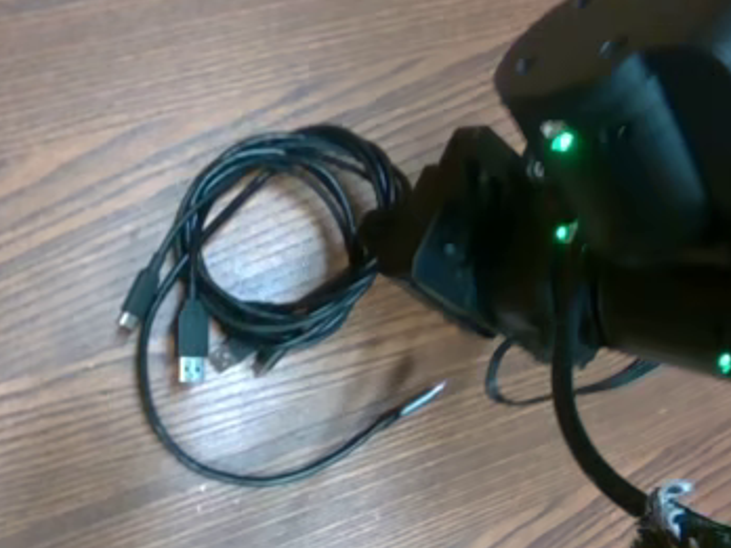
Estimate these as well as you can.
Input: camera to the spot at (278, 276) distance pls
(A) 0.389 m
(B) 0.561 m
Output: A
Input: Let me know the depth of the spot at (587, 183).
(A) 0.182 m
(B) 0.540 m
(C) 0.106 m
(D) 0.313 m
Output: A
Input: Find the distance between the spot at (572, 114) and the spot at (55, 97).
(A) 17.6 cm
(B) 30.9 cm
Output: B
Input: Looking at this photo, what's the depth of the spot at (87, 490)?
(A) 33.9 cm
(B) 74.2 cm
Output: A
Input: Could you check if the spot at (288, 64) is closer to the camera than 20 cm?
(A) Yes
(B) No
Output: B
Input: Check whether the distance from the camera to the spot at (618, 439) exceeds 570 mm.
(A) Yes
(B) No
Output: B
